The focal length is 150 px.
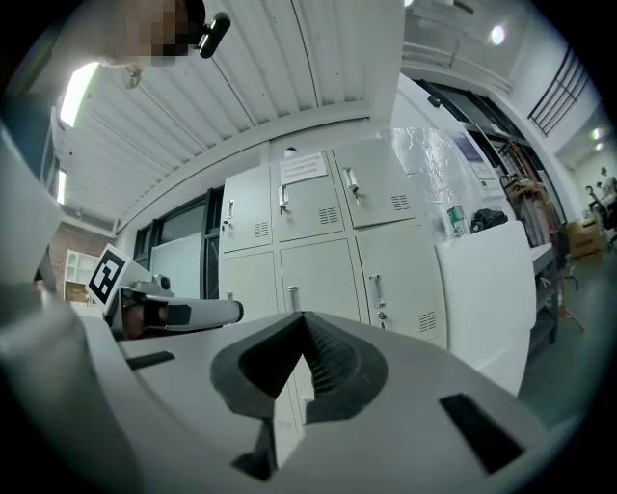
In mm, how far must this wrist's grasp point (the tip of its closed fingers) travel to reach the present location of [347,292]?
421

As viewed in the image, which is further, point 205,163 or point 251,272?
point 205,163

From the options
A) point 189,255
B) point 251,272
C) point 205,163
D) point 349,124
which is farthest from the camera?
point 189,255

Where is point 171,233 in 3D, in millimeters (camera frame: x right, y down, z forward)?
(-2302, -149, 1971)

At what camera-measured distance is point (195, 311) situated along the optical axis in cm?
11.6

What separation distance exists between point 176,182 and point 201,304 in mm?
2406

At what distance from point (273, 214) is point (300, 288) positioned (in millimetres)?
328

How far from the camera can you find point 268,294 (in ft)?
1.77

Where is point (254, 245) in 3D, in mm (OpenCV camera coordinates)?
(-217, 12, 604)

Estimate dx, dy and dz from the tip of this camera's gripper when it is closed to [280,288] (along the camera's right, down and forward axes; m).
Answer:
(-0.091, 0.120, 0.430)

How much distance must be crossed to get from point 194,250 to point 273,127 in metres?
1.79

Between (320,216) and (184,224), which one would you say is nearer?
(320,216)

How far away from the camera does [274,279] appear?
1.806 ft

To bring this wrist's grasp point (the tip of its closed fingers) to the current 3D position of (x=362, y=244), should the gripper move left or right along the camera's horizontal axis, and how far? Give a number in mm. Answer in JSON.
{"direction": "right", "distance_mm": 210}

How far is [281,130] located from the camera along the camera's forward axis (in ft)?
4.23

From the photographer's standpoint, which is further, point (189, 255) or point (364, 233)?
point (189, 255)

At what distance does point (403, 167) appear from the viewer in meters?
0.54

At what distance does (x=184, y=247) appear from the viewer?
174.8cm

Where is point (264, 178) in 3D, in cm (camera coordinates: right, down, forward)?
(-20.6, -32.5, 68.4)

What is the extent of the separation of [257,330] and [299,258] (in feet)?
1.55

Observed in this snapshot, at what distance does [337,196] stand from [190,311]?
580 millimetres

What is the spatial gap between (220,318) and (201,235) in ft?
6.23

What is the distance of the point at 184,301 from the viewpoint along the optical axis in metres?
0.12

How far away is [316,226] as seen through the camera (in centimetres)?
56.2

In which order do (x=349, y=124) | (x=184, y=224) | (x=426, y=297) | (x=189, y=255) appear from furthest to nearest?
(x=184, y=224) → (x=189, y=255) → (x=349, y=124) → (x=426, y=297)

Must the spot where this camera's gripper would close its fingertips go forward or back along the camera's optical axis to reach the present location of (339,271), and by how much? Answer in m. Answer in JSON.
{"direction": "forward", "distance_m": 0.397}

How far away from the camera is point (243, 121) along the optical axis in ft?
4.10
